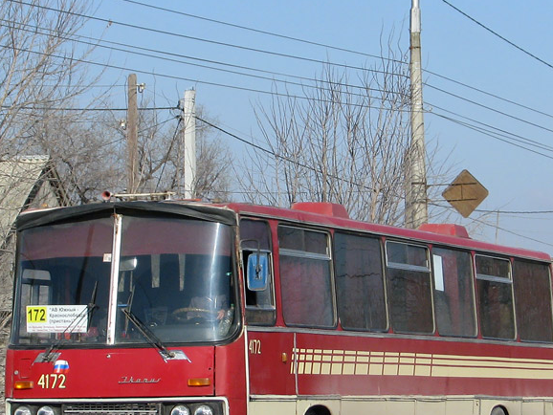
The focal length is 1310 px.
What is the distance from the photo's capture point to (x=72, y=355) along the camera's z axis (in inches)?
485

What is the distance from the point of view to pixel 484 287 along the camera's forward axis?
17311 mm

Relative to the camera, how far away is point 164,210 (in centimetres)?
1240

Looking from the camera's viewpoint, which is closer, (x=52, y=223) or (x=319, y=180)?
(x=52, y=223)

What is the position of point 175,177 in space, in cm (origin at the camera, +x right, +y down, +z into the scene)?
(-397, -119, 5163)

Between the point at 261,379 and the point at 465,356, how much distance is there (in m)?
4.98

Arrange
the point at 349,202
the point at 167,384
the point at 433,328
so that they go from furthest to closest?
the point at 349,202
the point at 433,328
the point at 167,384

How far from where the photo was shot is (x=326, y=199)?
31293 millimetres

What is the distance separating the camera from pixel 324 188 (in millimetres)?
31578

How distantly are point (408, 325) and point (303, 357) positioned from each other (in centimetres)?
260

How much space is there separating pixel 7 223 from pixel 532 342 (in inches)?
390

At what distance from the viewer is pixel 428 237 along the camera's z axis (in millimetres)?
16161

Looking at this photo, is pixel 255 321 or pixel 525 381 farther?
pixel 525 381

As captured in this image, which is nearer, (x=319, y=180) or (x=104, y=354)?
(x=104, y=354)

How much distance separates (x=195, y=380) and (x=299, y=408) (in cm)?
152

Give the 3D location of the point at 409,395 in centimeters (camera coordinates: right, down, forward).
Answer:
(154, 217, 1514)

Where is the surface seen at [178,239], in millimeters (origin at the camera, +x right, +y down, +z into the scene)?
(-918, 300, 12274)

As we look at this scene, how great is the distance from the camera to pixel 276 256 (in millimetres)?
12861

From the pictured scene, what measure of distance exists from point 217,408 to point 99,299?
160cm

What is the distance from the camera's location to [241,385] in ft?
39.0

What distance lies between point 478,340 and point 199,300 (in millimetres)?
5976

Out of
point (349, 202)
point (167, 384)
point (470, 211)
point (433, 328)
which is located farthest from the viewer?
point (349, 202)

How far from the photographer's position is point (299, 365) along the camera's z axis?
12.9 m
